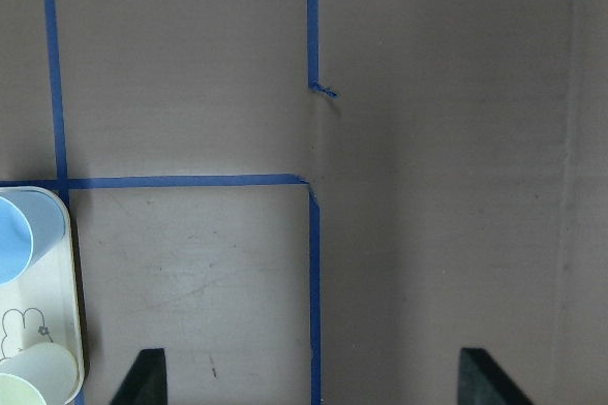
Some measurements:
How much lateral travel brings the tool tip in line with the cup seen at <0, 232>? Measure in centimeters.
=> left: 27.5 cm
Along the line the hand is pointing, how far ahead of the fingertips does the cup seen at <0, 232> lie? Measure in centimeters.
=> 28.3 cm
